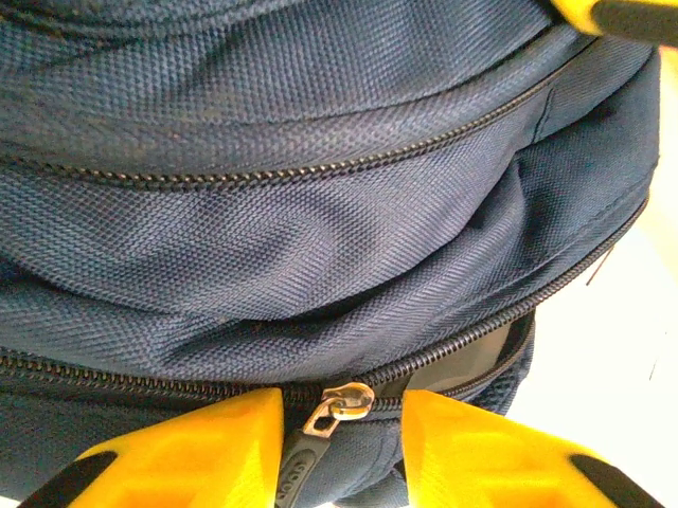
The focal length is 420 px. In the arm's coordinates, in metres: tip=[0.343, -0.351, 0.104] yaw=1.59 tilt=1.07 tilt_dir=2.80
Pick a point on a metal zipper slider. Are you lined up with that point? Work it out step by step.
Metal zipper slider: at (348, 402)
Where the gripper would land, going straight down: (327, 412)
Gap right in the picture: about 0.005 m
Gap up in the picture: about 0.003 m
Picture right, in the arm's axes = (cos(yaw), sin(yaw)) = (cos(1.59), sin(1.59)) = (-0.019, 1.000)
Picture up, in the arm's axes = (-sin(yaw), cos(yaw)) = (-1.000, -0.019)
Move = gap right * picture right + gap up * picture up = 0.005 * (-0.019, 1.000) + 0.003 * (-1.000, -0.019) = (-0.003, 0.005) m
New position = tip + move = (0.343, -0.351) + (-0.003, 0.005) = (0.340, -0.346) m
Distance to move = sqrt((-0.003)^2 + 0.005^2) = 0.006 m
Lined up (within 0.02 m)? 0.006 < 0.02, so yes
